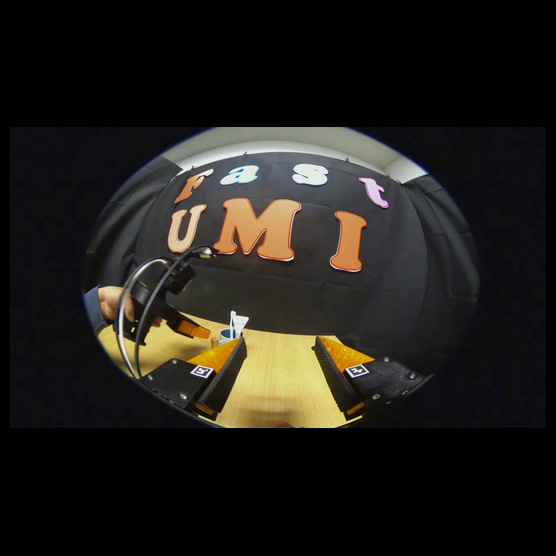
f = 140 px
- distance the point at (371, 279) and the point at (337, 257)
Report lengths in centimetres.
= 21.1
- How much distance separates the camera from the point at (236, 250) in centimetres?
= 53.6
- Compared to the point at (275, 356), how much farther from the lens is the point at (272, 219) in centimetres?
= 8.2
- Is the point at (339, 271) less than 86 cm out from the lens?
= Yes.
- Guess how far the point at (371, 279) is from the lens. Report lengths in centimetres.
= 51.1
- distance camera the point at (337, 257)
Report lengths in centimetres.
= 50.7
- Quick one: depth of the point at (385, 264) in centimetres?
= 48.9
